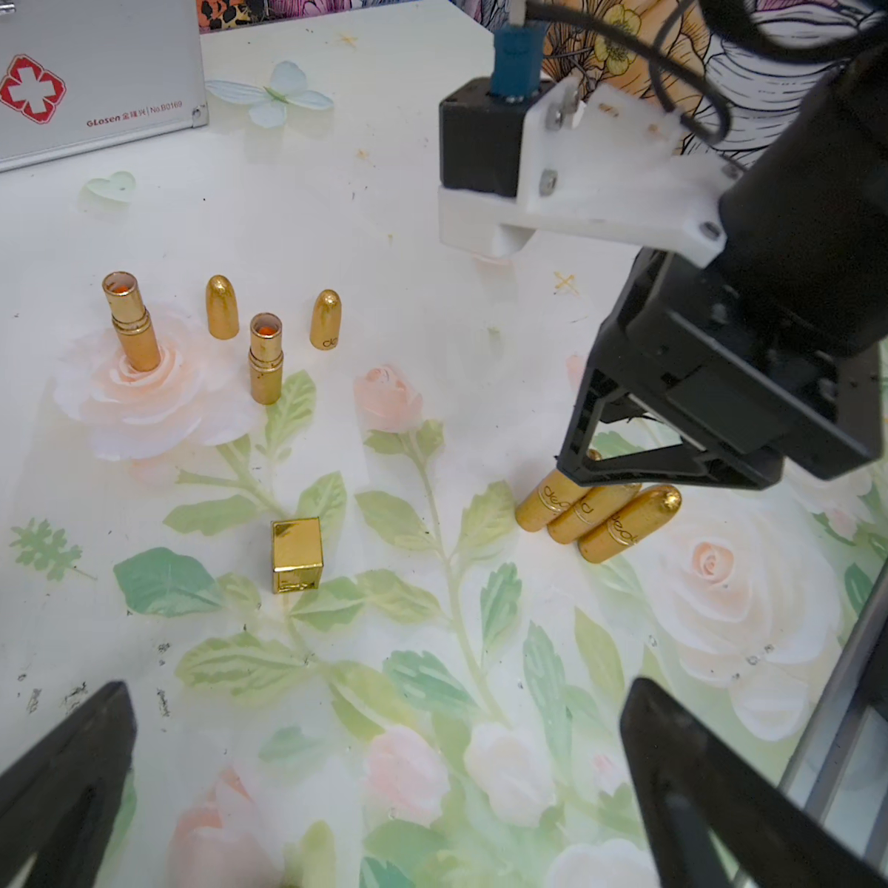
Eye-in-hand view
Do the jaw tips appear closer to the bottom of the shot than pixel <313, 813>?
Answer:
no
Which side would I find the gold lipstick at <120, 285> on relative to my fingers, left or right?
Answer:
left
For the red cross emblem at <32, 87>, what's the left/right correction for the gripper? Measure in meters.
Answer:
0.238 meters to the left
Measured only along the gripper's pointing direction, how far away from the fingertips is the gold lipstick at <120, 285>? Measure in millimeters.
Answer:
~207 millimeters
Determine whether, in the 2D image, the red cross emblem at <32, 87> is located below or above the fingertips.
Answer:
above
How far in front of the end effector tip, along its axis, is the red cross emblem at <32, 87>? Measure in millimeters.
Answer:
~336 millimeters
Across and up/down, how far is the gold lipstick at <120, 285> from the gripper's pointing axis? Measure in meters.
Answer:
0.140 meters to the left and 0.032 meters up
